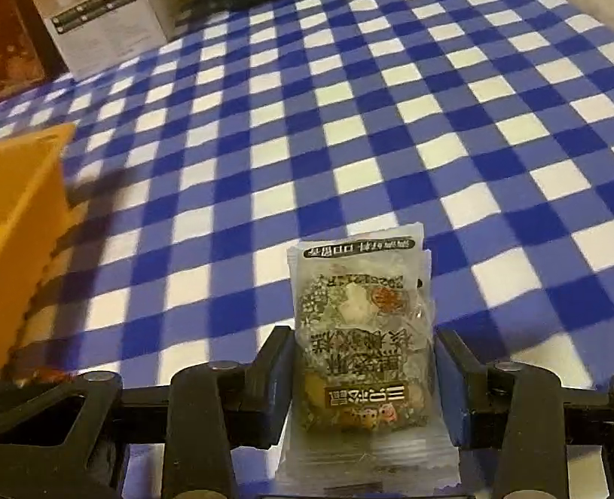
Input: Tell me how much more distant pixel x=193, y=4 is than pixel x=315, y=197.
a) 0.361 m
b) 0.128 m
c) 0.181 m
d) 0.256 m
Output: a
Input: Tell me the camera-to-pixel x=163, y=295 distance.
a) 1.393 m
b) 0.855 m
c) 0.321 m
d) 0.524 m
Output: c
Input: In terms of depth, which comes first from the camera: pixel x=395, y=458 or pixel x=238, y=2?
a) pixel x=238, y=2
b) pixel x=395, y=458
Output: b
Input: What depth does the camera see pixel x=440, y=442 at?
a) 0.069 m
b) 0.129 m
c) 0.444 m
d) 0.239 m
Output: b
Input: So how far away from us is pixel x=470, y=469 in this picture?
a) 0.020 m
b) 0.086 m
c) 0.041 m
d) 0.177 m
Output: d
